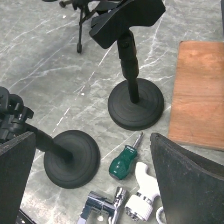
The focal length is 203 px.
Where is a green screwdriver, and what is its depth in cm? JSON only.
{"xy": [124, 160], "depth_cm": 33.8}
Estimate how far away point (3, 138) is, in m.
0.234
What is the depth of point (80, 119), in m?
0.421
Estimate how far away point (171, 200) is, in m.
0.103
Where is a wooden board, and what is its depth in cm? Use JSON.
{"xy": [203, 93], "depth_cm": 37.1}
